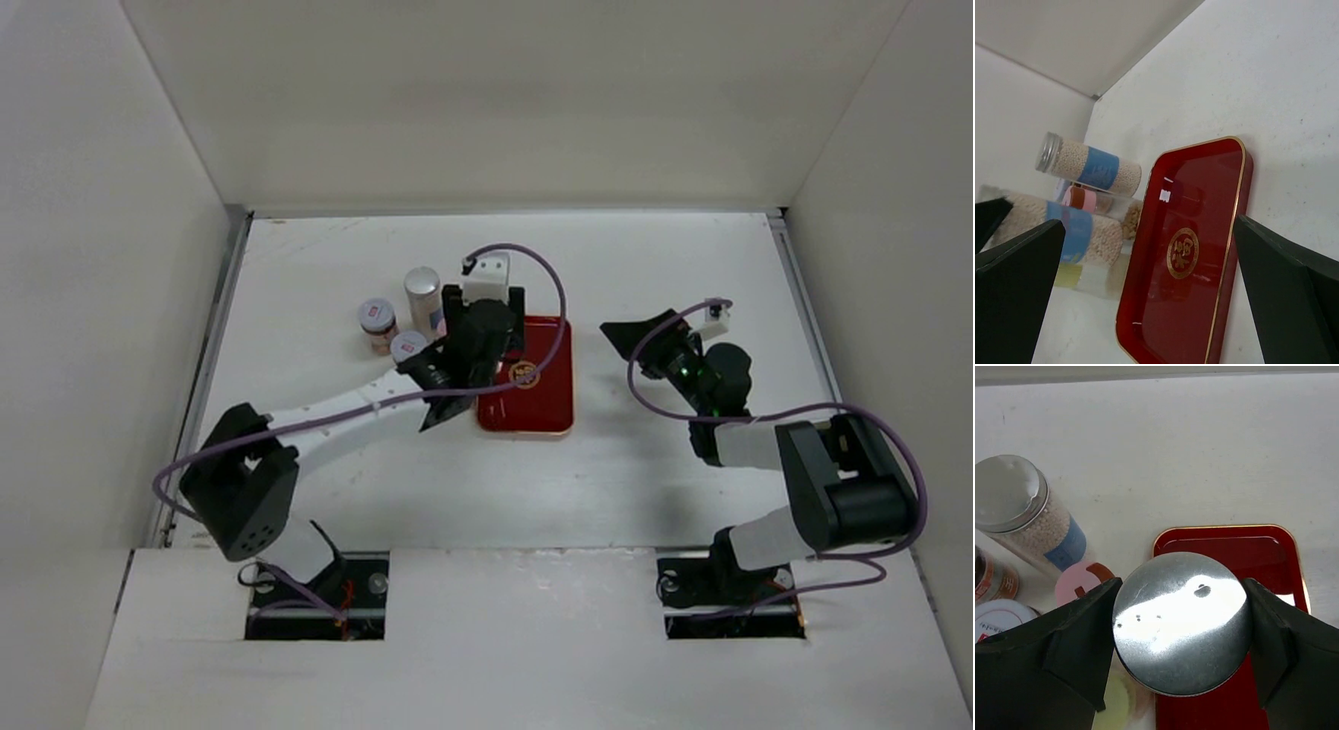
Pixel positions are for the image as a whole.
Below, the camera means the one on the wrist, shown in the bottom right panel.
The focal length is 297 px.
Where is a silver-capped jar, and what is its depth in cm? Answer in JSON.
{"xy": [1180, 609], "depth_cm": 12.0}
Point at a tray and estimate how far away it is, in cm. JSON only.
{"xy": [1257, 556], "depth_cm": 35.1}
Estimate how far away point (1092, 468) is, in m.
0.387
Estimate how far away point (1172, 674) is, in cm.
11.1
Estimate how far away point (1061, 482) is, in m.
0.377
